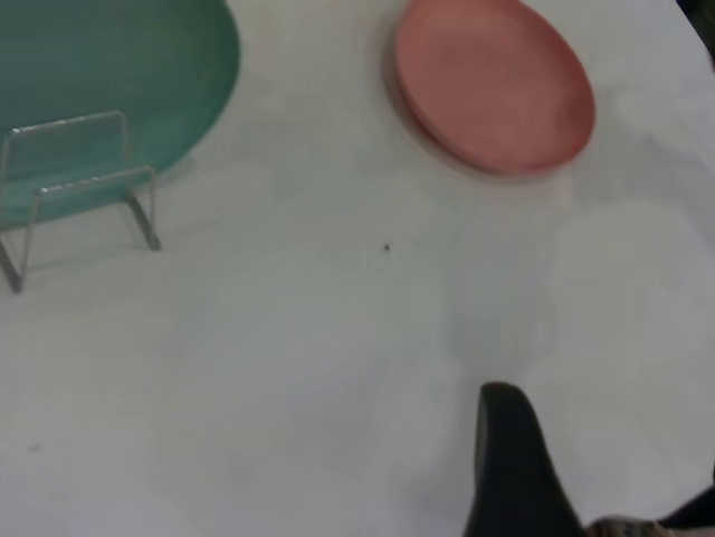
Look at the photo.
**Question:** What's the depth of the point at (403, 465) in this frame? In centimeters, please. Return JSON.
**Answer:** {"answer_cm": 45.2}

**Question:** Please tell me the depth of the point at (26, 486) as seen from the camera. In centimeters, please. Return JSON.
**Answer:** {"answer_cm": 36.7}

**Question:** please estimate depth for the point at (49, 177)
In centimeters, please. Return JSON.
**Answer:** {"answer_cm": 41.4}

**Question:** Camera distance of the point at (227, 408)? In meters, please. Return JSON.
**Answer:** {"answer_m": 0.423}

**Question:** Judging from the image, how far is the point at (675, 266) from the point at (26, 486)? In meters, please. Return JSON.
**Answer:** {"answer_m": 0.548}

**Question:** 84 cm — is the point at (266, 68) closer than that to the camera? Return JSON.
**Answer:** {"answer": true}

